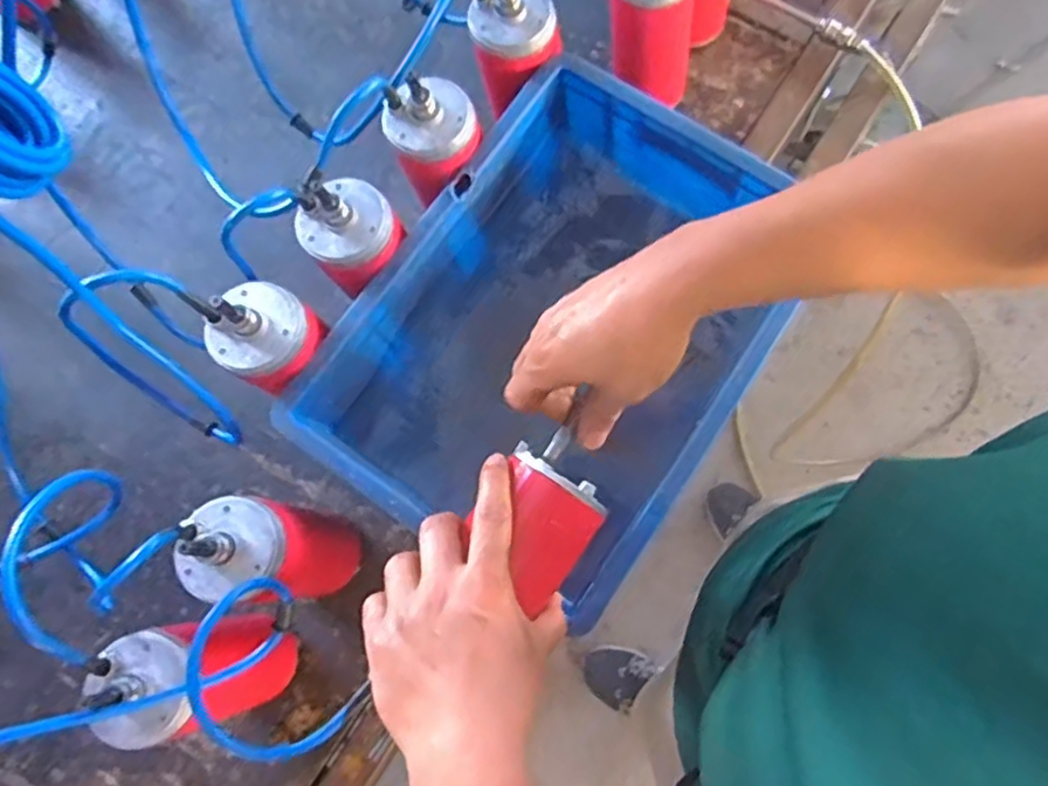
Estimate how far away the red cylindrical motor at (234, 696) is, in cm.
55.4
